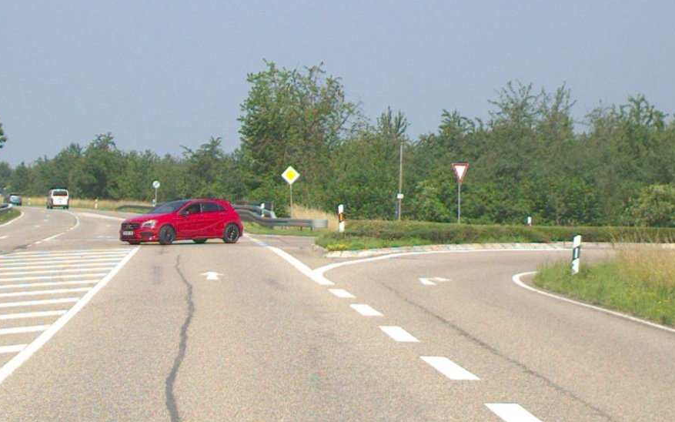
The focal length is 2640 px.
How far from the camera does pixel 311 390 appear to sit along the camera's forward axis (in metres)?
22.3

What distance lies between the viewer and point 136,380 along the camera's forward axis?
2336 centimetres

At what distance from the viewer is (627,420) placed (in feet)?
65.3

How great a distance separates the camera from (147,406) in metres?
20.2

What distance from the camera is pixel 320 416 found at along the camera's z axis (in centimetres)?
1966

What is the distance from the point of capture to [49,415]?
1923 centimetres

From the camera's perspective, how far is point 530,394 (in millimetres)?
22335

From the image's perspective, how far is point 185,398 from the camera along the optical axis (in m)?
21.2

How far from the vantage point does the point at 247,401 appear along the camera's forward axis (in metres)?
20.7
